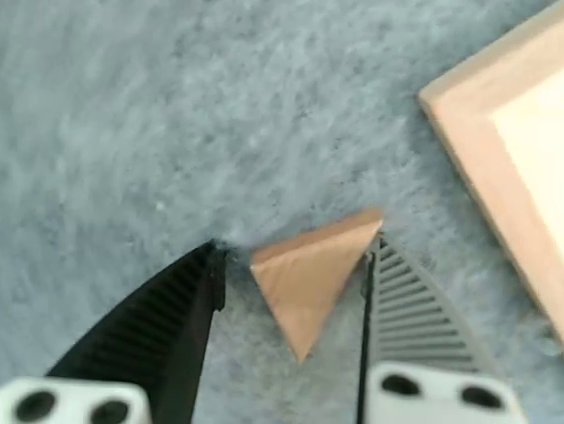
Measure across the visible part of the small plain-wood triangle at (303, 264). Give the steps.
Physical size ≈ 2.1 cm
Opposite edges: (269, 245), (343, 287)
Apparent size = √((343 − 269)² + (287 − 245)²) = 85 px
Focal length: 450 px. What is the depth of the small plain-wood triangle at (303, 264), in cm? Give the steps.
Depth = focal length × physical size ÷ apparent size = 450 × 2.1 ÷ 85 = 11.1 cm
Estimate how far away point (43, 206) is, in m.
0.11
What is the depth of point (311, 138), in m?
0.10
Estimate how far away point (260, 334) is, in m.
0.12
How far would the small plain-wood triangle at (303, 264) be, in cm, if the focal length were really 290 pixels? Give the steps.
Depth = focal length × physical size ÷ apparent size = 290 × 2.1 ÷ 85 = 7.2 cm
